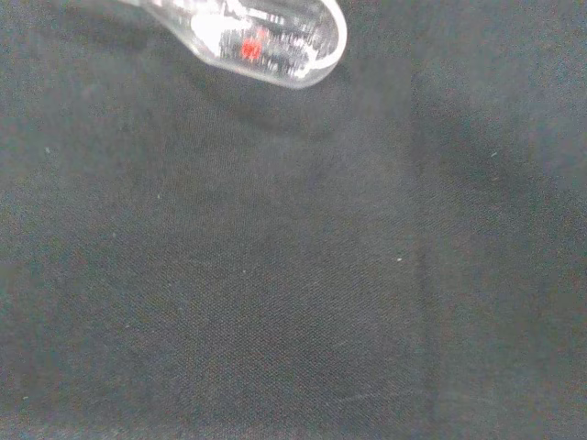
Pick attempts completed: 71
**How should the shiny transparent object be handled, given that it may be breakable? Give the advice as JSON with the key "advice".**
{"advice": "Grip it gently and lift it slowly, avoiding squeezing or knocking it."}

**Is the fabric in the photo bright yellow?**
No, the fabric is a dark grey or black colour.

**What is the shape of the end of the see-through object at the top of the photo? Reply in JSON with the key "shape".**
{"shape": "rounded"}

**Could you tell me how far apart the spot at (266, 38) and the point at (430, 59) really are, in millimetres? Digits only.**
67

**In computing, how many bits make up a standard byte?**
Eight bits

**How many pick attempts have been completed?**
71 pick attempts have been completed.

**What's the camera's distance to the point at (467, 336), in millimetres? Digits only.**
186

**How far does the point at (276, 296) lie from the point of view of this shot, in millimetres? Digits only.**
182

